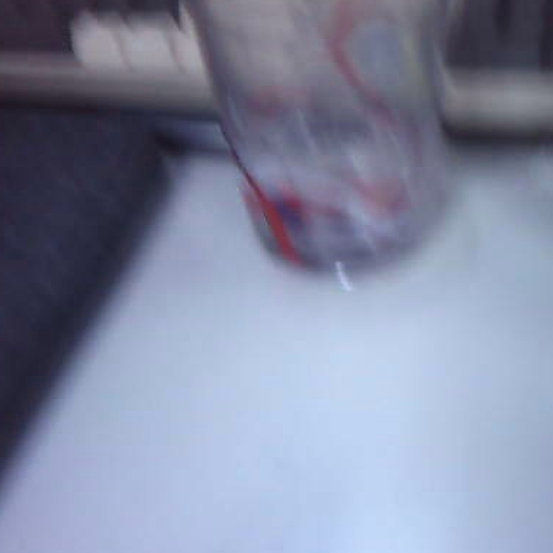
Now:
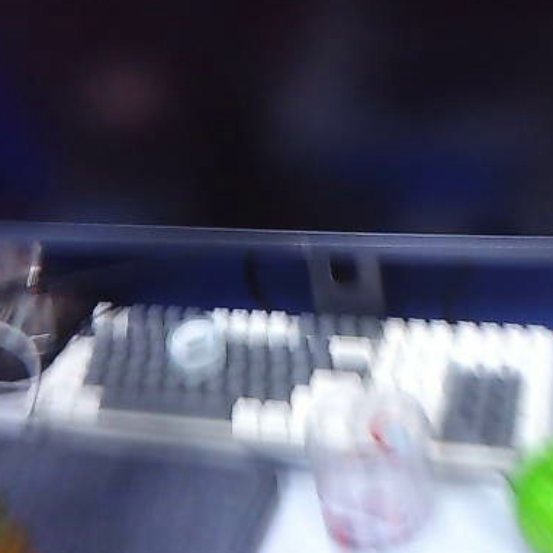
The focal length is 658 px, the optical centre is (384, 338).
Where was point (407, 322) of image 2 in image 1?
out of view
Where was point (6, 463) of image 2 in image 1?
out of view
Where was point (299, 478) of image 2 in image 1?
[207, 165]
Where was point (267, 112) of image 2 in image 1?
out of view
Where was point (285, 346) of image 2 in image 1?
out of view
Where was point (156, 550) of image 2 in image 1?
out of view
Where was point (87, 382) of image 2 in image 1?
out of view
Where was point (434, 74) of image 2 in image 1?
out of view
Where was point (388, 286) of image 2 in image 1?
out of view
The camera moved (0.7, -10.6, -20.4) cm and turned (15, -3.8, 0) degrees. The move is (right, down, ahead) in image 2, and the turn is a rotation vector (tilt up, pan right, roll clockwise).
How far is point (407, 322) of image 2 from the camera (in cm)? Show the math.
In image 1: out of view, so can't triangulate
Depth ≈ 57.7 cm
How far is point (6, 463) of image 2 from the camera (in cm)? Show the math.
In image 1: out of view, so can't triangulate
Depth ≈ 51.9 cm
